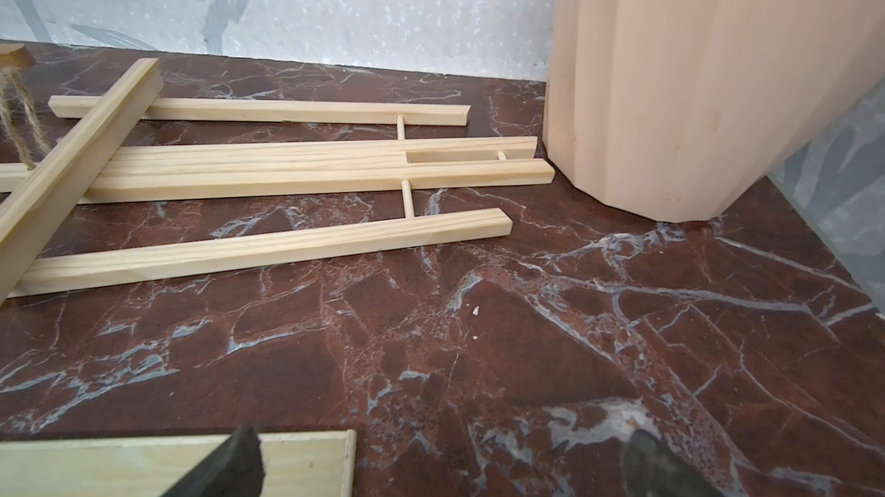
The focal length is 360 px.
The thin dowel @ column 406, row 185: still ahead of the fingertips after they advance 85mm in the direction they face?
Yes.
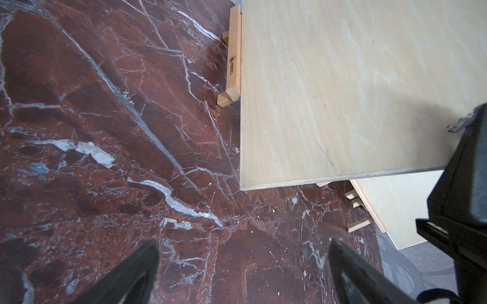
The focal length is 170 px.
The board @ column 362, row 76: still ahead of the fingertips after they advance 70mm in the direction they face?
Yes.
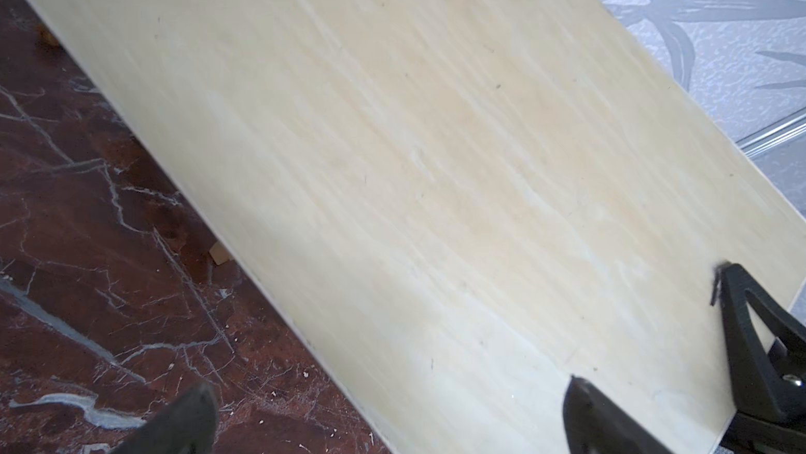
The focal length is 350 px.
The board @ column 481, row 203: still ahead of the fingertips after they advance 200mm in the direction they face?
No.
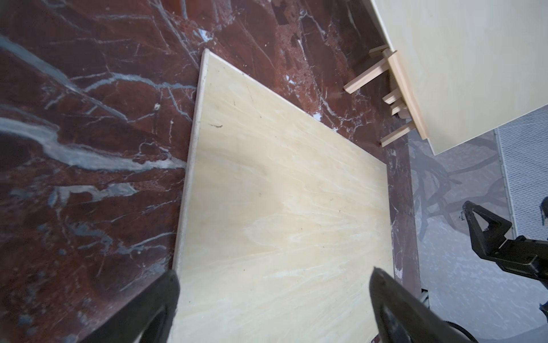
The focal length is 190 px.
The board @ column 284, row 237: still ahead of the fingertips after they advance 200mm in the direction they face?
No.
